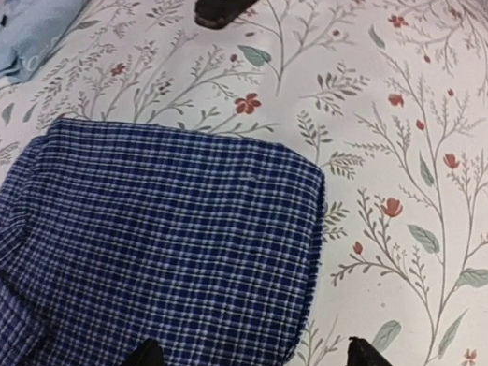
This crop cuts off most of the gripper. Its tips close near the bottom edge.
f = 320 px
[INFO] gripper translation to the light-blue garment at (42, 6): left: 0.25 metres, up: 0.17 metres, forward: 0.27 metres
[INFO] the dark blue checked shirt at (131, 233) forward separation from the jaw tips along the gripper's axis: 0.07 metres
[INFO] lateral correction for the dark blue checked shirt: left
